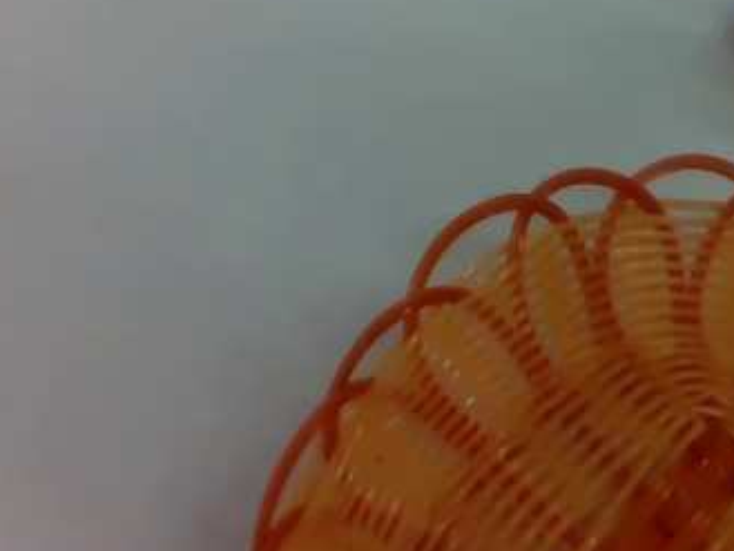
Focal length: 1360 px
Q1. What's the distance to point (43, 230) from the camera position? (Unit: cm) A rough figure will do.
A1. Roughly 34 centimeters

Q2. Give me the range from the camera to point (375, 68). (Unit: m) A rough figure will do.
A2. Roughly 0.39 meters

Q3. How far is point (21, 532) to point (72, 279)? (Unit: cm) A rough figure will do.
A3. Roughly 7 centimeters

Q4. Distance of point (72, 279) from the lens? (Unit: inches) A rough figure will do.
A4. Roughly 13 inches

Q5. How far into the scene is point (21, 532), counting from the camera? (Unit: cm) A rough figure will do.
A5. Roughly 29 centimeters

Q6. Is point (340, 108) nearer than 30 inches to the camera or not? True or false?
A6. True

